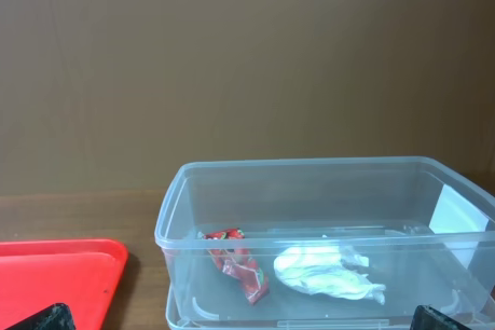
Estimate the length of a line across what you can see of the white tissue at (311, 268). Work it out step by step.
Physical size ≈ 8.6 cm
Edge pixels: (273, 263), (367, 276)
Size in the image = √((367 − 273)² + (276 − 263)²) = 95 px
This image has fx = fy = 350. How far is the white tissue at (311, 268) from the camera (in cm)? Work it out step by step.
Depth = focal length × physical size / size in the image = 350 × 8.6 / 95 = 31.7 cm
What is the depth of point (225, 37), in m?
0.526
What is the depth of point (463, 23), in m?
0.529
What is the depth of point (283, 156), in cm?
61.5
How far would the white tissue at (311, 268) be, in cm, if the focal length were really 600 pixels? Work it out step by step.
Depth = focal length × physical size / size in the image = 600 × 8.6 / 95 = 54.3 cm
